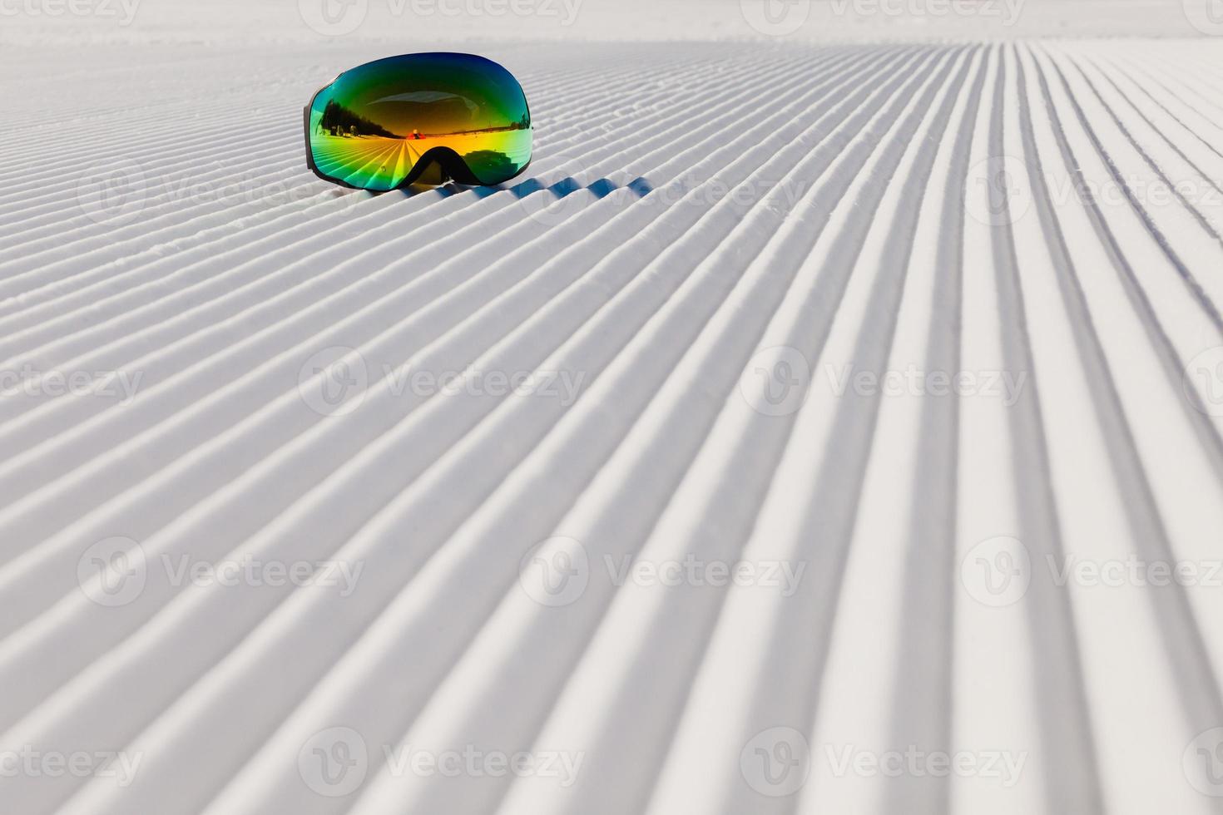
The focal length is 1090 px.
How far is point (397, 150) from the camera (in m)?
0.82
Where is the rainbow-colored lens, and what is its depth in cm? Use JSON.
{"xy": [421, 122], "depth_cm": 82.9}
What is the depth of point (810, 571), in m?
0.40
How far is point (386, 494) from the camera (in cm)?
44.6
